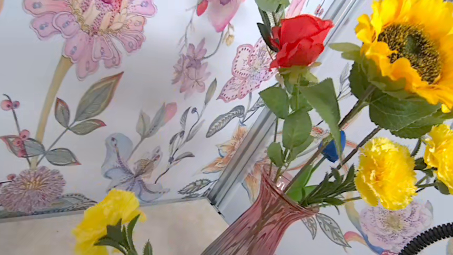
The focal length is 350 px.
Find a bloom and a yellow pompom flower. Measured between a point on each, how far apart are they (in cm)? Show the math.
Bloom: pixel (101, 9), depth: about 40.1 cm
Yellow pompom flower: pixel (385, 174), depth: about 34.7 cm
Difference in the image plane: about 34.3 cm
Depth difference = 40.1 - 34.7 = 5.4 cm
Total distance = sqrt(difference in the image plane^2 + depth difference^2) = sqrt(34.3^2 + 5.4^2) = 34.7 cm
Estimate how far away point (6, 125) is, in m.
0.41
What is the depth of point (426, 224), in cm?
65.1
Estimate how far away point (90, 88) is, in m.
0.45
